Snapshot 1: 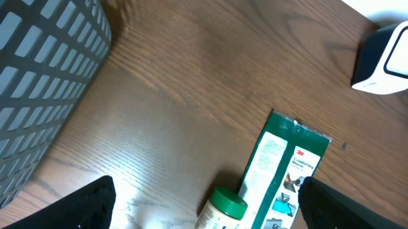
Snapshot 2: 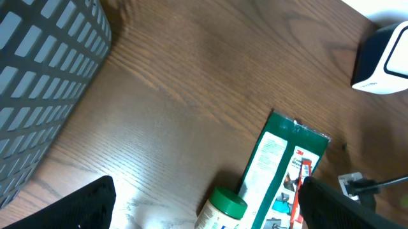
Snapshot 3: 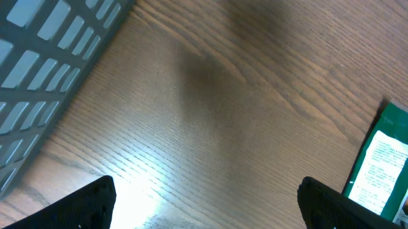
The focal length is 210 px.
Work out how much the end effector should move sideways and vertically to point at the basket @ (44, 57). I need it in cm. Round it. 11 centimetres to the left, 5 centimetres up.
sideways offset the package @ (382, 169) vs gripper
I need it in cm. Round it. 23 centimetres to the right.
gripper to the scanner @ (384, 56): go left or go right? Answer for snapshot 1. Right.
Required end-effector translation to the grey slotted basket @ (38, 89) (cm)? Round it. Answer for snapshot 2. 17 centimetres to the left, 0 centimetres up, 13 centimetres forward.
